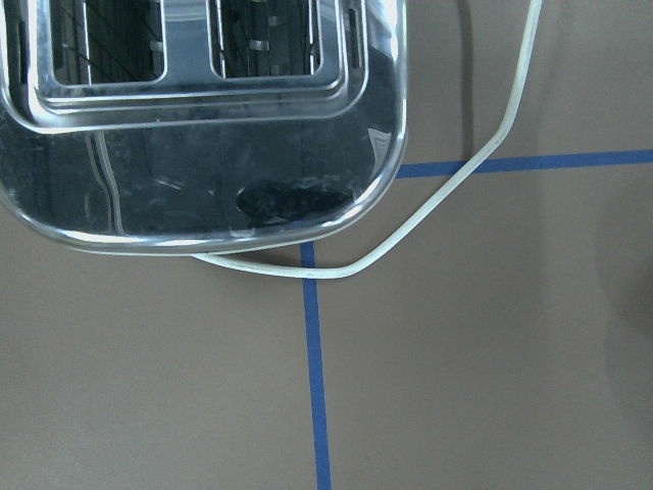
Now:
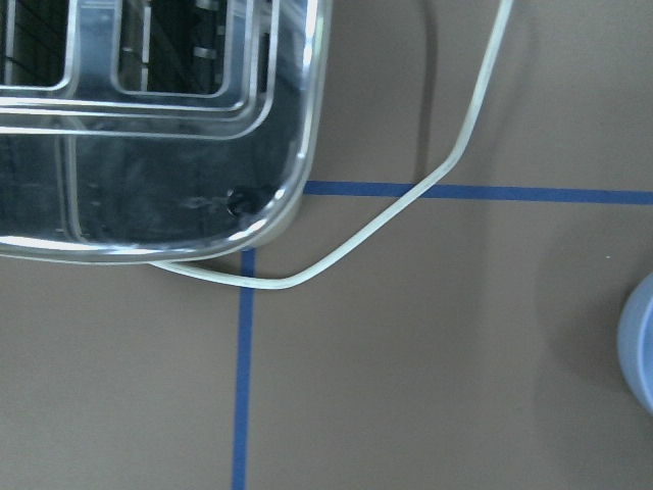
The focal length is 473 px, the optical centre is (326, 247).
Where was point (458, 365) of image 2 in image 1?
[526, 337]
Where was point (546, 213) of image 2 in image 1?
[597, 177]
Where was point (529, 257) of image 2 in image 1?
[584, 222]
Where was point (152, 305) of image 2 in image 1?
[218, 306]
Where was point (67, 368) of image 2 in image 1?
[140, 376]
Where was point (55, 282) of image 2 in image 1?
[121, 292]
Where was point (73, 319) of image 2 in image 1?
[142, 326]
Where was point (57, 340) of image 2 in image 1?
[128, 349]
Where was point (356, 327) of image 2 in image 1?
[421, 308]
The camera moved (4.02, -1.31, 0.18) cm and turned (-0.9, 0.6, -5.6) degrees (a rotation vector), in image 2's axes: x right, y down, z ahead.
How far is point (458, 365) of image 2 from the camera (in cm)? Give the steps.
Same point in image 1: (526, 337)
Lens distortion: small
Corrected for the turn = (526, 337) rotated by (0.9, -0.6, 5.6) degrees = (510, 348)
Disparity in x = 510 − 458 = 52 px
Pixels from centre = 510 − 326 = 184 px
Depth = (focal length × move right − pixels from centre × move ahead) ÷ disparity = (473 × 4.02 − 184 × 0.18) ÷ 52 = (1901.46 − 33.12) ÷ 52 = 1868.34 ÷ 52 = 35.9 cm
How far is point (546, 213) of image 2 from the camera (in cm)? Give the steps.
Same point in image 1: (597, 177)
Lens distortion: small
Corrected for the turn = (597, 177) rotated by (0.9, -0.6, 5.6) degrees = (597, 196)
Disparity in x = 597 − 546 = 51 px
Pixels from centre = 597 − 326 = 271 px
Depth = (focal length × move right − pixels from centre × move ahead) ÷ disparity = (473 × 4.02 − 271 × 0.18) ÷ 51 = (1901.46 − 48.78) ÷ 51 = 1852.68 ÷ 51 = 36.3 cm
